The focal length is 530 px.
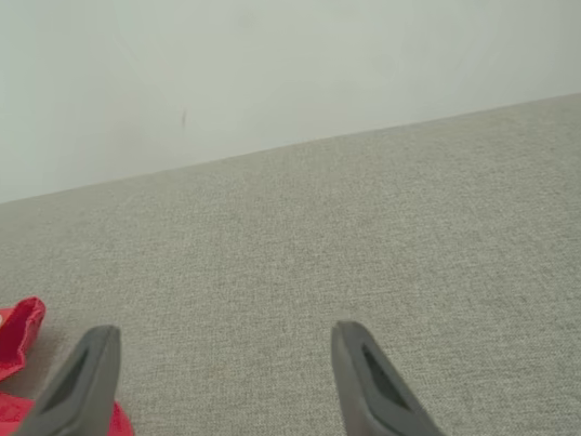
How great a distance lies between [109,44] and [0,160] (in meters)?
0.201

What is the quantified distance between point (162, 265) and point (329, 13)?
0.386 m

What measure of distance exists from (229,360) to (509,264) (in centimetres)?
13.4

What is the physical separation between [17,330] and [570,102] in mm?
411

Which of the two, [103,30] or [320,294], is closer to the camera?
[320,294]

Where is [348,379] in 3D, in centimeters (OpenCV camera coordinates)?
(1.1, 2.9, 9.4)

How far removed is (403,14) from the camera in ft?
1.934

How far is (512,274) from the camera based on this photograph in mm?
244

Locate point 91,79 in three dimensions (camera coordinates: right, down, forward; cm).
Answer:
(-22.1, -15.2, 60.9)

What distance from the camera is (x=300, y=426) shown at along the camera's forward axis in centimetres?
18.9

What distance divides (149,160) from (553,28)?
44.9cm

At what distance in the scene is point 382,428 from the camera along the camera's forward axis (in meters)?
0.081

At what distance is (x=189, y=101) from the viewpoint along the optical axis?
62.0 cm

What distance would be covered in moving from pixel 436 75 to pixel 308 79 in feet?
0.442

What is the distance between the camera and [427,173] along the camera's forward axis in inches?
13.72

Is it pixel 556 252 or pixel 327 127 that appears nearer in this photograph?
pixel 556 252

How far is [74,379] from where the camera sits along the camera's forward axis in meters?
0.087

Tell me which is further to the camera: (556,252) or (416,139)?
(416,139)

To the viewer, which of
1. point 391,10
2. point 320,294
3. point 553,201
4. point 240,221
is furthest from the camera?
point 391,10

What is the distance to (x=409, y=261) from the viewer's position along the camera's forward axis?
0.262 m

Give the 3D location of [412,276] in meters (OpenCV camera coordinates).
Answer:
(0.057, 0.028, 0.253)

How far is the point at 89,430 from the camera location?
8.0cm

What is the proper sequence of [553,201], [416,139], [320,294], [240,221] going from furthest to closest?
[416,139], [240,221], [553,201], [320,294]
